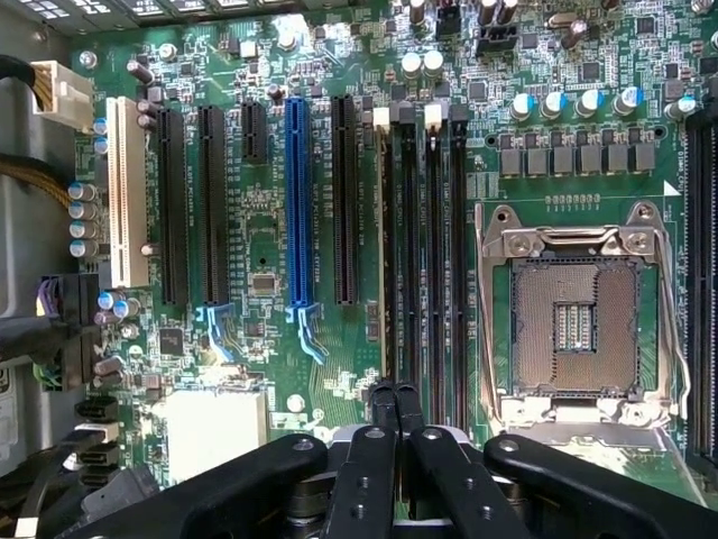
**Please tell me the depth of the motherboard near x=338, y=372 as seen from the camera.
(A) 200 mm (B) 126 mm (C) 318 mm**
A

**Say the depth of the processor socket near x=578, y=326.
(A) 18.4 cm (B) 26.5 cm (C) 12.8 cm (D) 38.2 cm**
A

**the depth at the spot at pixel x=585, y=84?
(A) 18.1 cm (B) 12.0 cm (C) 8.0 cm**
A

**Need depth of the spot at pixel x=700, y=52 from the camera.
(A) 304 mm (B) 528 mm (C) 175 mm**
C

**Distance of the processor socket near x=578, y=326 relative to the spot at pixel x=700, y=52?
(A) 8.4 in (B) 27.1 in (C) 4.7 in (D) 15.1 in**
C

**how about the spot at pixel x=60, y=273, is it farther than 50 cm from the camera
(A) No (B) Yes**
A

